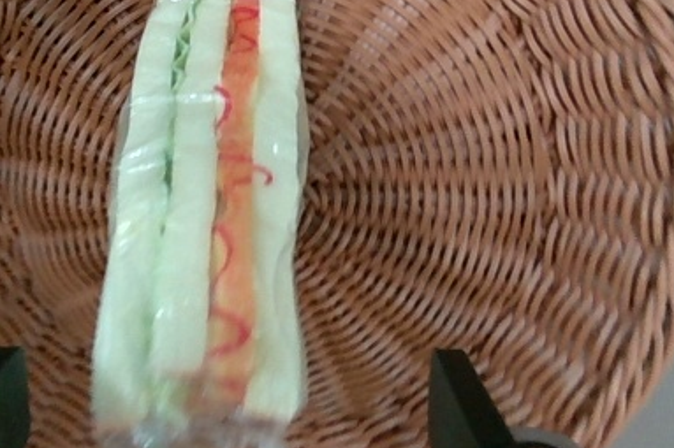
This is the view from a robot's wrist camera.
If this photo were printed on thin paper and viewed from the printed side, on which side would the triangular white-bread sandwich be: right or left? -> left
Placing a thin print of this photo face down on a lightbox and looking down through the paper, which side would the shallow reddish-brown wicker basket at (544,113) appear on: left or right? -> left
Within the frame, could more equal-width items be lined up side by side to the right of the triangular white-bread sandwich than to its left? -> yes
